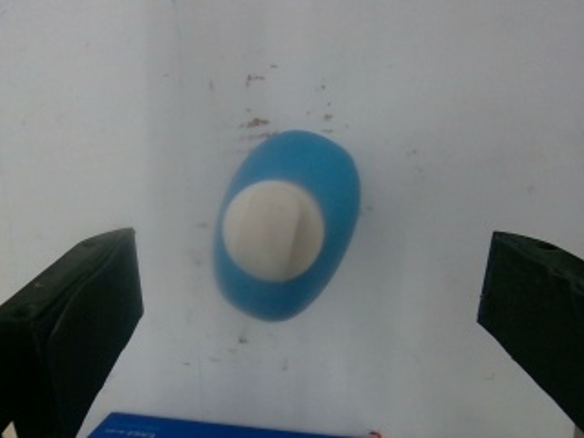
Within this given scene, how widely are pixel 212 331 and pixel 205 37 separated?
0.243 metres

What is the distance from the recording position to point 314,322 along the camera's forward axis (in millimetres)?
326

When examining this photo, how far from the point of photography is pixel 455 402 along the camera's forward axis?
0.320 meters

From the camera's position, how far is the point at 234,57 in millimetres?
308

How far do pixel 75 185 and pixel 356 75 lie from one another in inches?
10.07

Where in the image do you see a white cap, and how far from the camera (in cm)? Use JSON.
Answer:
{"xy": [274, 230], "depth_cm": 11.7}

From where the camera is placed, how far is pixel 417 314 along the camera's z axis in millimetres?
315

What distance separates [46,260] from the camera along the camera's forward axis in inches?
13.94

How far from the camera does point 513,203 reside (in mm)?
297

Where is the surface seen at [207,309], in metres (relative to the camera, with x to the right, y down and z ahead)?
(-0.074, 0.078, 0.338)

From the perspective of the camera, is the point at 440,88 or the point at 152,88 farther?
the point at 152,88

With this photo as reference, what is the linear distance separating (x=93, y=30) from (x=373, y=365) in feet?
1.184

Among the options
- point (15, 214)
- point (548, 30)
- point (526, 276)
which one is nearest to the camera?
point (526, 276)

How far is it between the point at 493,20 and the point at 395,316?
0.740ft

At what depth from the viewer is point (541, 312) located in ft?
0.262

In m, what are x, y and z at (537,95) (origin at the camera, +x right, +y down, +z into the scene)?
(0.171, -0.086, 0.285)

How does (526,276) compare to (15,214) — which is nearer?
(526,276)

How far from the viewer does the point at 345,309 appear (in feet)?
1.056
